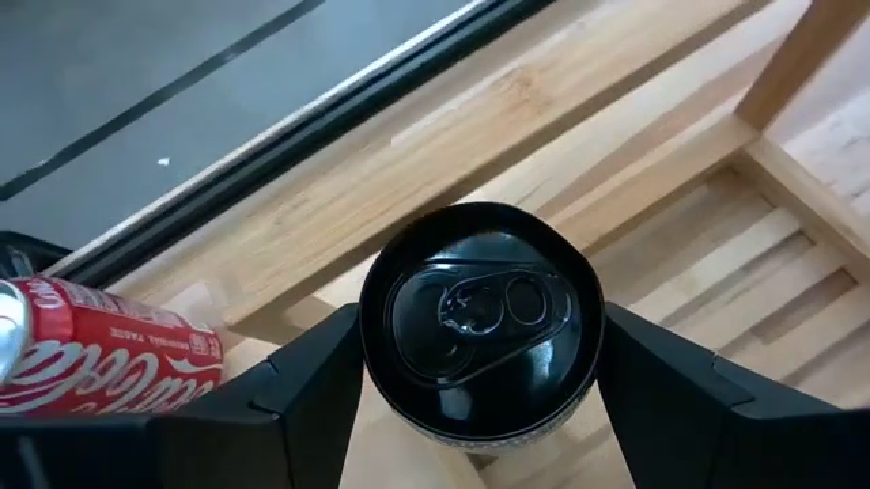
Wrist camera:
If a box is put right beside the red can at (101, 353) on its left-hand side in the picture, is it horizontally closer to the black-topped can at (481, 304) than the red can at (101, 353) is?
No.
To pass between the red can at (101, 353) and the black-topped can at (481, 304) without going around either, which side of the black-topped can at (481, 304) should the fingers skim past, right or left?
Left.
